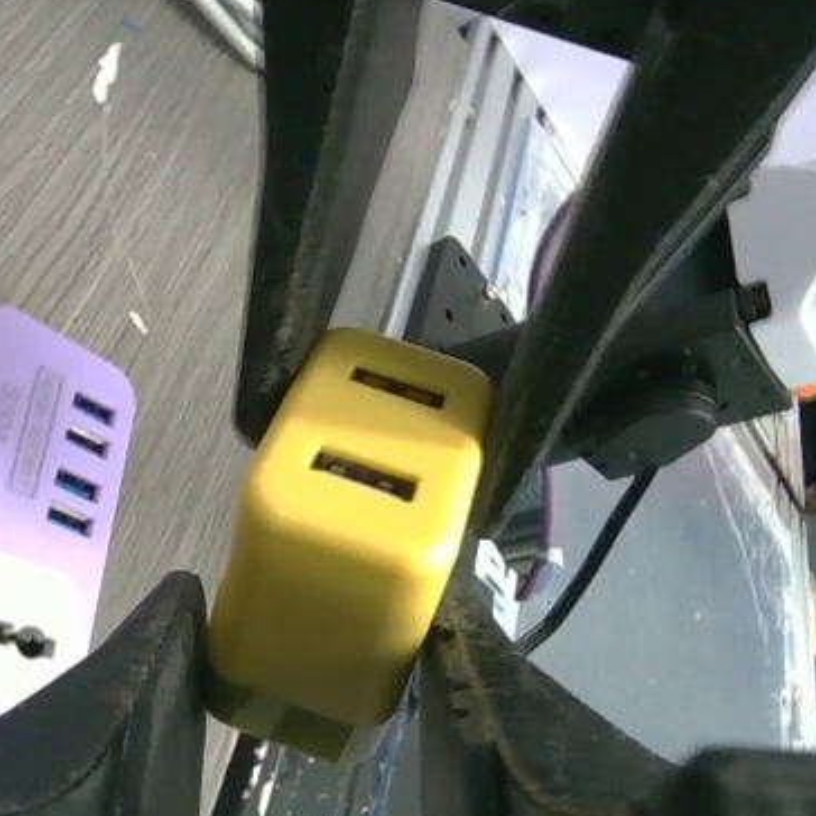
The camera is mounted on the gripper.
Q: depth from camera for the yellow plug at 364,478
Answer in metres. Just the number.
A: 0.114
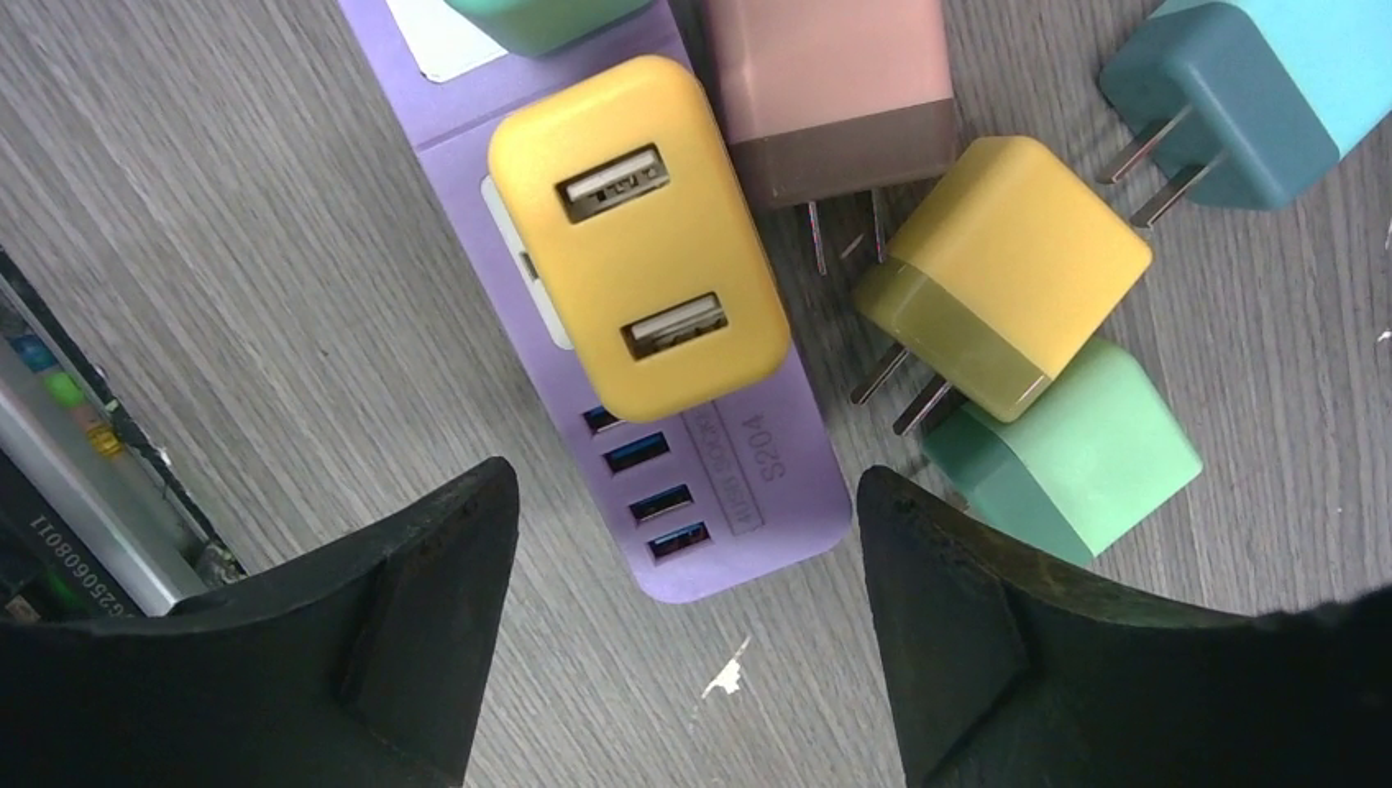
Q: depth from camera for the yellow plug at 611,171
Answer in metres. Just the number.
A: 0.079
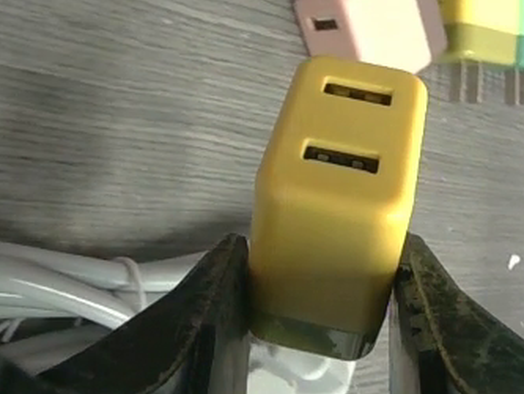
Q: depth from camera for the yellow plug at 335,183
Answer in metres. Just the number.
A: 0.107
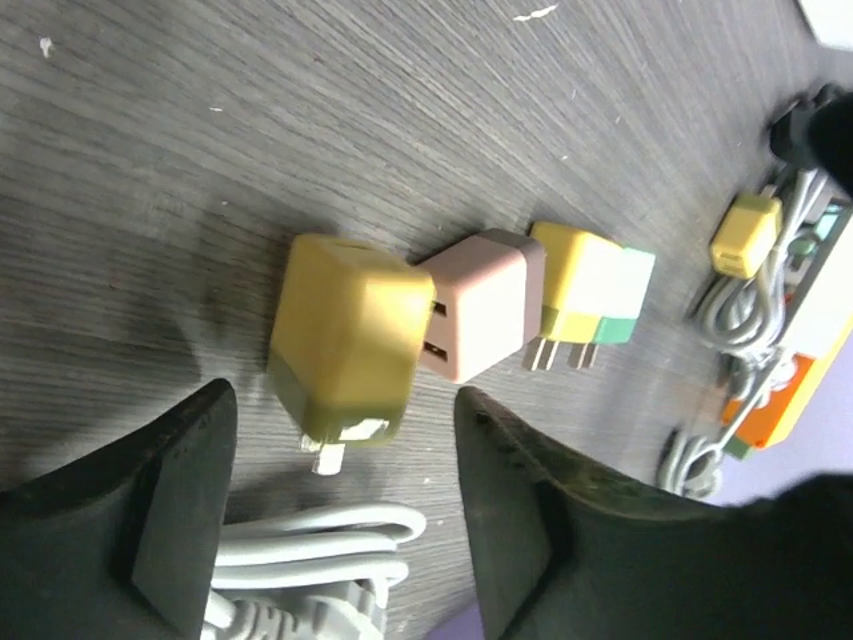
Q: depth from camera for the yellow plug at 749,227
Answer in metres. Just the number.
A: 0.381
